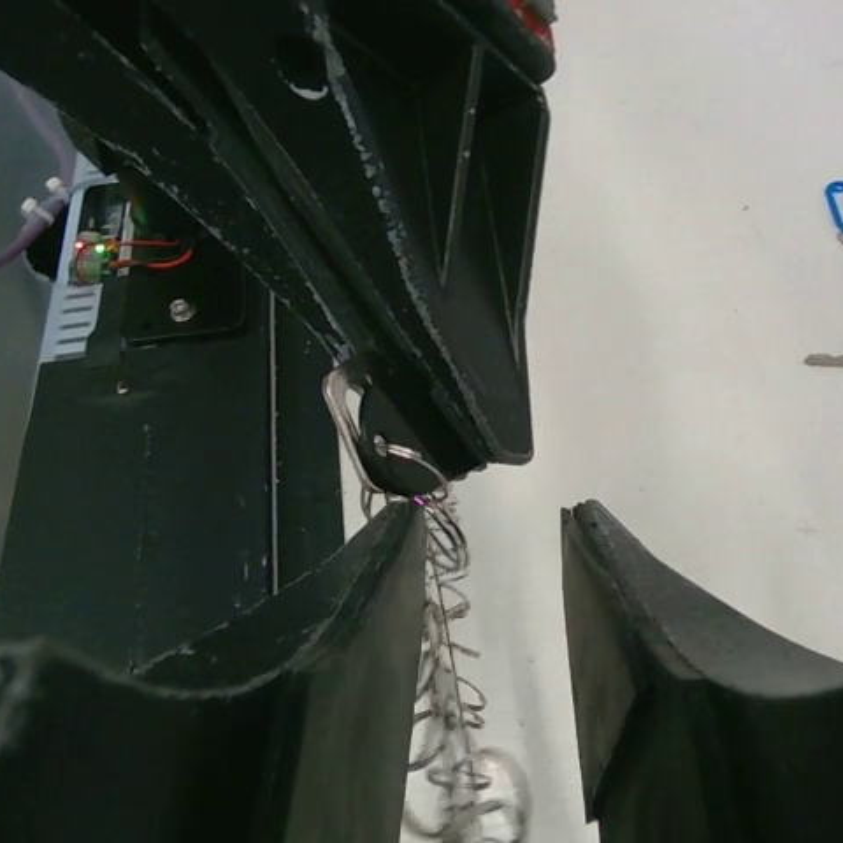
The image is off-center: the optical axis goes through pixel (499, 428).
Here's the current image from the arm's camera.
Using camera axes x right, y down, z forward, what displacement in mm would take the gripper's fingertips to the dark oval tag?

-20, -14, -12

